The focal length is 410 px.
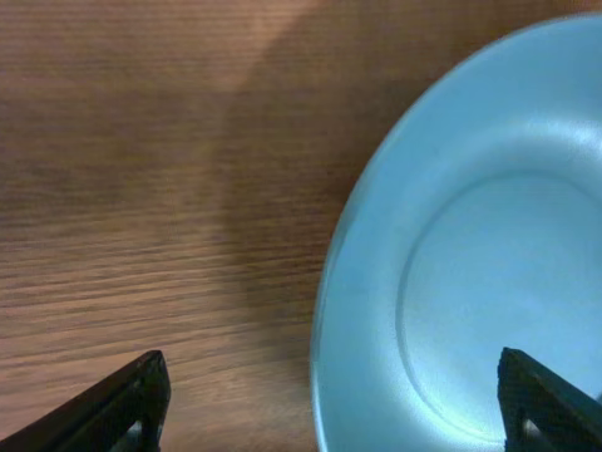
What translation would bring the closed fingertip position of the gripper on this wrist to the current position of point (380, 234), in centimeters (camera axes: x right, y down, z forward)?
(2.4, -3.2, 5.4)

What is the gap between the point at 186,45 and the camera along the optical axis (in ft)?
0.489

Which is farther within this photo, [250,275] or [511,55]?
[250,275]

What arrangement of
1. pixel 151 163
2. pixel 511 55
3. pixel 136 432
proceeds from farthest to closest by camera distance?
pixel 151 163
pixel 511 55
pixel 136 432

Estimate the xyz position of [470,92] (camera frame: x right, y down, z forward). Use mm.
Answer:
(58, -45, 134)

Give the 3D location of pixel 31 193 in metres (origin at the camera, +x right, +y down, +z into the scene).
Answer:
(-0.092, -0.011, 0.143)

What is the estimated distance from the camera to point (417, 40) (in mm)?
161

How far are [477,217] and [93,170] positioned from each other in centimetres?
14.7

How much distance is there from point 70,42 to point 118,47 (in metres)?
0.015

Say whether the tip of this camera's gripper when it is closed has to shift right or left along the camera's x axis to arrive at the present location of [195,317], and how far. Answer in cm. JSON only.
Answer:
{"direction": "left", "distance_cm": 4.4}

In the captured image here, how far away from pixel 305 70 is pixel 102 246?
0.321 feet

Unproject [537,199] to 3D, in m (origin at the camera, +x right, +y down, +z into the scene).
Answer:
(0.101, -0.012, 0.168)

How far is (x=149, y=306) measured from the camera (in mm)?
149

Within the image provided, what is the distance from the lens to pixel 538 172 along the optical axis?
0.167 metres

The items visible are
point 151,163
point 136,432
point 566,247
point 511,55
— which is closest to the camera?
point 136,432

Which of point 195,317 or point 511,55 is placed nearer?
point 511,55

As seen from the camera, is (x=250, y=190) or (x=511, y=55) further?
(x=250, y=190)

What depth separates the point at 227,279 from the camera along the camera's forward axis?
15.3cm

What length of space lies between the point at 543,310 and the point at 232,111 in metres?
0.154

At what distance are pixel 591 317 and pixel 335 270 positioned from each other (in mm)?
131

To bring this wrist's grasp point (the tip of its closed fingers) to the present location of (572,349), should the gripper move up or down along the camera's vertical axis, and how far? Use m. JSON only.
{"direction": "down", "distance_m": 0.020}

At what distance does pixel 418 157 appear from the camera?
14.3cm

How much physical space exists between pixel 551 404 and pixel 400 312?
0.090 m

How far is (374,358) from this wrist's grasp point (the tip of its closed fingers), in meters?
0.063

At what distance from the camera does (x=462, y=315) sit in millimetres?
165

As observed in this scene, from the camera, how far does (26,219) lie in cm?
14.3

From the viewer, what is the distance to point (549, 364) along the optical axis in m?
0.172
